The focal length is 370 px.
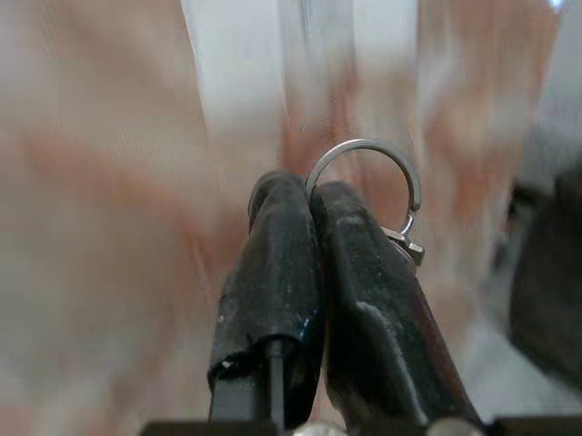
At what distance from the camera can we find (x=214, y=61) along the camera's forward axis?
12.3cm

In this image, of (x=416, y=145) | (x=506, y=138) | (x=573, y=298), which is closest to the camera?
(x=416, y=145)

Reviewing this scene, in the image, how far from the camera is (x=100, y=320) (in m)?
0.149

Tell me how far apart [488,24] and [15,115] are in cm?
19.5

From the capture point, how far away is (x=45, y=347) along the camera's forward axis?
144 mm

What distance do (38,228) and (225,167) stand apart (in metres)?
0.067

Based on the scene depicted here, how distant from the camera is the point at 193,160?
0.444ft

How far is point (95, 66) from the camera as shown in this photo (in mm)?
109

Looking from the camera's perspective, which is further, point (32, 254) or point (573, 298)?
point (573, 298)

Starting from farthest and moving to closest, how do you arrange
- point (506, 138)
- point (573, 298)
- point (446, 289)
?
point (573, 298) > point (446, 289) > point (506, 138)

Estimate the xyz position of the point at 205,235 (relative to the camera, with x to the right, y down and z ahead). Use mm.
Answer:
(-34, 10, 153)

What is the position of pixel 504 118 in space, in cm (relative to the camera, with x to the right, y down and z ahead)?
(12.4, -5.3, 20.9)

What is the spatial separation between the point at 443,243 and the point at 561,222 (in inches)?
30.64

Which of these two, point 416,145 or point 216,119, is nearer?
point 216,119

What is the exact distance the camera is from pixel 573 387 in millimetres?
910

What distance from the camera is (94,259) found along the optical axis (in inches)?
5.35

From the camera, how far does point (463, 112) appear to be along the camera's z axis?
0.191 metres

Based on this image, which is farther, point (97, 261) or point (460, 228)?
point (460, 228)

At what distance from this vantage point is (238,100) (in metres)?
0.132

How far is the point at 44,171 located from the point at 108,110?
28 mm

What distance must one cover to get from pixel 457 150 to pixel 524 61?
0.187 feet

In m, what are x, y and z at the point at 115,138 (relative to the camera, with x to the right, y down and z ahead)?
(-0.057, -0.024, 0.120)

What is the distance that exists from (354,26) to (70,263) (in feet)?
0.452
